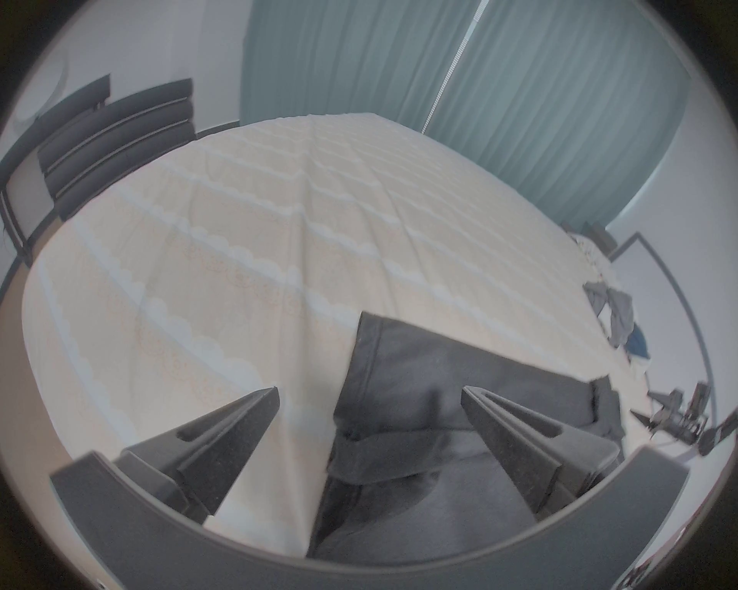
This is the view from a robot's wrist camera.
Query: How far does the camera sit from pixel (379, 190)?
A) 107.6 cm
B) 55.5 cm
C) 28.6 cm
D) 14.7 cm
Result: C
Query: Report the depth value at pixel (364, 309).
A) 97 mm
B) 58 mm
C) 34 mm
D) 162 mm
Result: D
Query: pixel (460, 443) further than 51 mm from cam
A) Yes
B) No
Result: A
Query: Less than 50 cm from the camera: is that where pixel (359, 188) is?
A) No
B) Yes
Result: B
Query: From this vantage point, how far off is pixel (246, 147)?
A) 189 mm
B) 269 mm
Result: B
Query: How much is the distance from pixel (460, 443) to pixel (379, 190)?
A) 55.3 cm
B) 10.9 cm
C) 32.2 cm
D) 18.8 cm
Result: C
